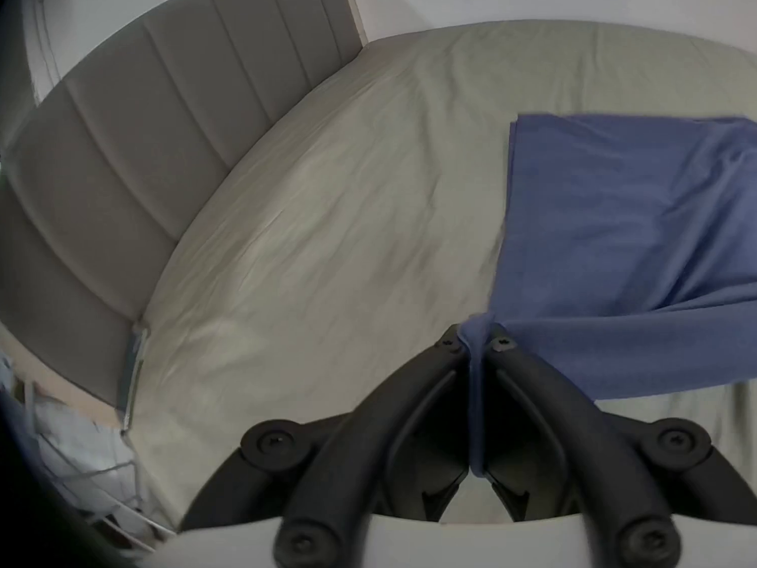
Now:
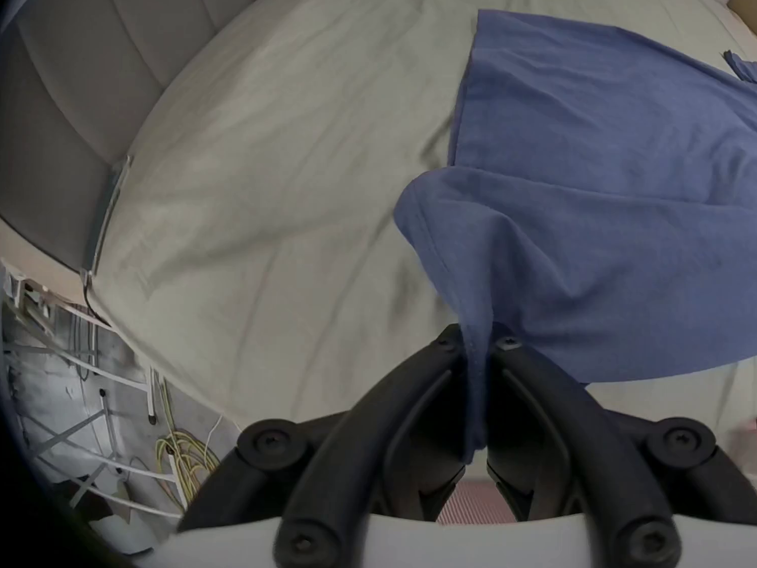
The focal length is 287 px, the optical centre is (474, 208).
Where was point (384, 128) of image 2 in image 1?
hidden
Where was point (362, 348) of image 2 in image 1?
out of view
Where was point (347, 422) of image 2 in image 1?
on the gripper
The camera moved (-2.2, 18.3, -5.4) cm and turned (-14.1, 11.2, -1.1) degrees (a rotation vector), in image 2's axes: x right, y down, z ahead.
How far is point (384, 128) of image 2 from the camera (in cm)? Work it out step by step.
Same point in image 1: hidden, so can't triangulate
Depth by eye ≈ 20.7 cm
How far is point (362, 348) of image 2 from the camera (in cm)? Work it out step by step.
Same point in image 1: out of view, so can't triangulate
Depth by eye ≈ 14.4 cm
